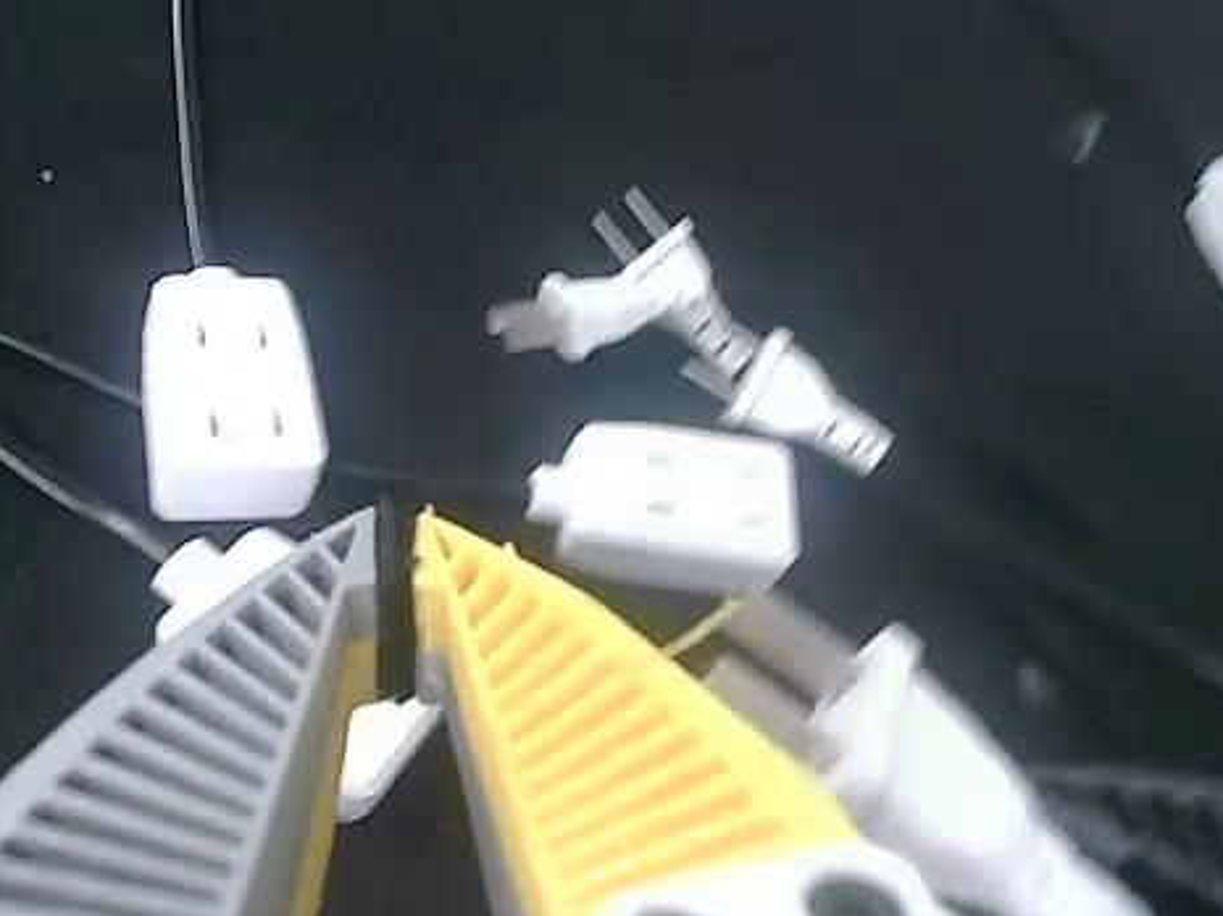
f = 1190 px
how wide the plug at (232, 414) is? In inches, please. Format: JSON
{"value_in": 1.2}

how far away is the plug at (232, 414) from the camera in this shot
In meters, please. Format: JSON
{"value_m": 0.223}

